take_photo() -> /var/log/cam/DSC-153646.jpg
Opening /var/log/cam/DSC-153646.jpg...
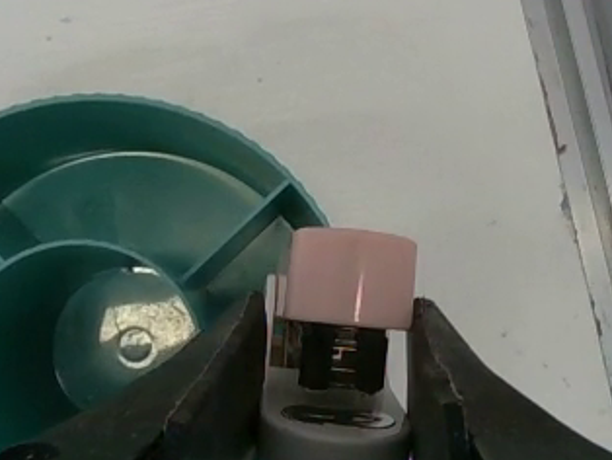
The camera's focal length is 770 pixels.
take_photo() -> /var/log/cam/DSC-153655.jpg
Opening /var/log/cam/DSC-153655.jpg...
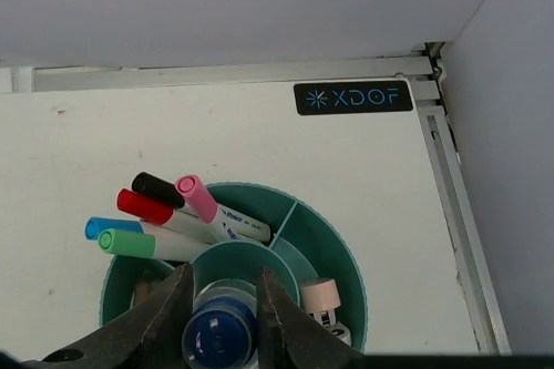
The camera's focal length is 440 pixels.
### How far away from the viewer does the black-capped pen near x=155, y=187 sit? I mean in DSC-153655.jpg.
22.9 centimetres.

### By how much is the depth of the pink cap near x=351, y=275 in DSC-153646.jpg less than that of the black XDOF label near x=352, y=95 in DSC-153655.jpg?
26.9 centimetres.

